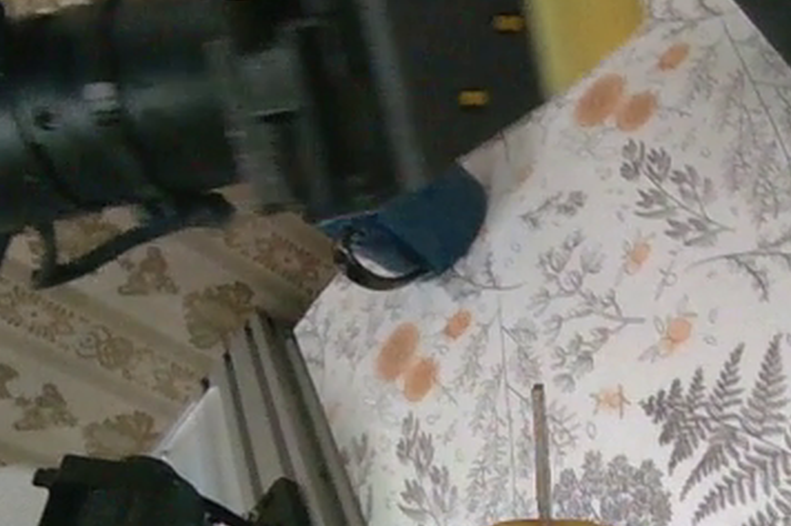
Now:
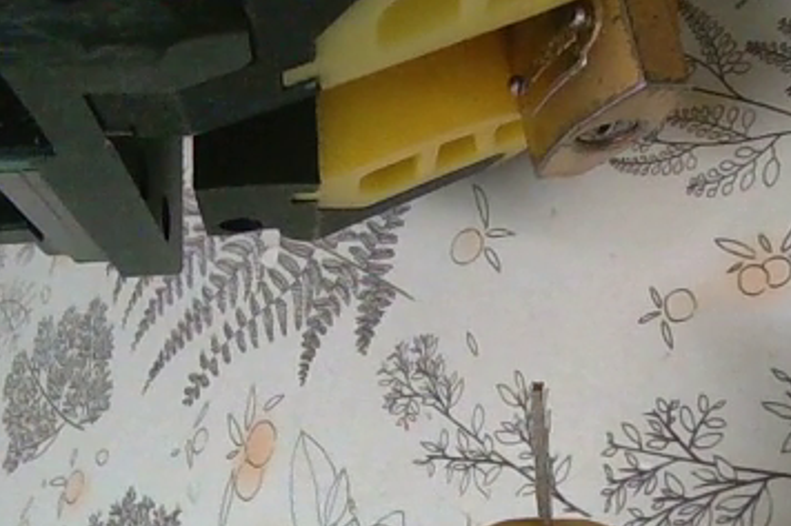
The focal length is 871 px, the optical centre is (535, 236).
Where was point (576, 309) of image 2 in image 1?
out of view
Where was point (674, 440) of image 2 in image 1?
out of view
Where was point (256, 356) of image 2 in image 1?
out of view
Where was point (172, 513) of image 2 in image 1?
out of view
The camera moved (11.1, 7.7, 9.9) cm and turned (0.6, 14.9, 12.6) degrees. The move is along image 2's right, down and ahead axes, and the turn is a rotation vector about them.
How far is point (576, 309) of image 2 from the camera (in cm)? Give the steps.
Match in image 1: out of view, so can't triangulate
Depth by eye ≈ 15.2 cm
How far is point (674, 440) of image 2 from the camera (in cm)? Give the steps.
Match in image 1: out of view, so can't triangulate
Depth by eye ≈ 13.2 cm
